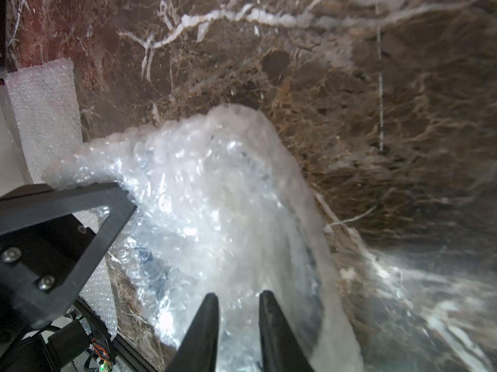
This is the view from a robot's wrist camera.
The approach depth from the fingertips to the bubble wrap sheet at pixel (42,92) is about 0.259 meters.
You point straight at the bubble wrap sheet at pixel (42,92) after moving 0.286 meters to the left and 0.066 meters up.
